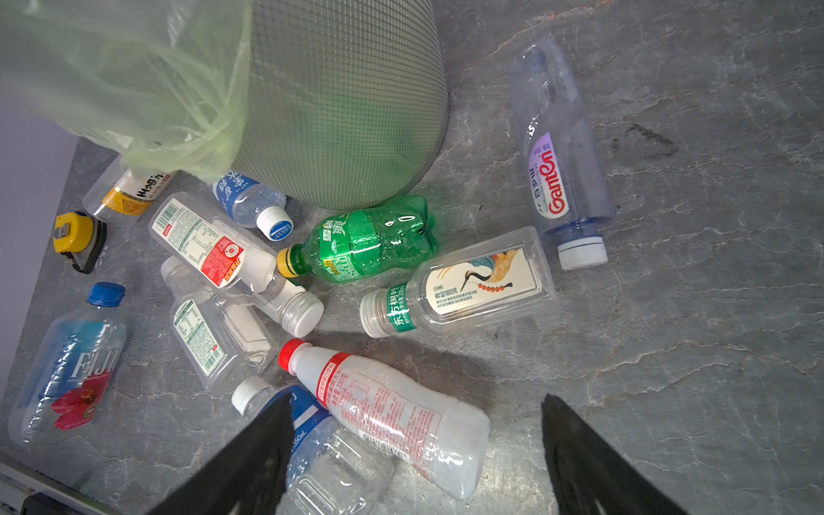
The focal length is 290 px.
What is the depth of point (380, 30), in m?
0.169
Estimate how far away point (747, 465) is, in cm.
19.9
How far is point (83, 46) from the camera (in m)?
0.085
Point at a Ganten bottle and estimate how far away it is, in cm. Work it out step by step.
Position in the image: (557, 146)
Edge pixels: (525, 49), (591, 266)
Apparent size = √((591 - 525)² + (266 - 49)²) = 227 px
True size ≈ 18.3 cm
Distance = focal length × true size / apparent size = 290 × 18.3 / 227 = 23.4 cm
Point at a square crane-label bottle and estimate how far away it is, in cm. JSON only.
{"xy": [468, 285], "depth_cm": 21.3}
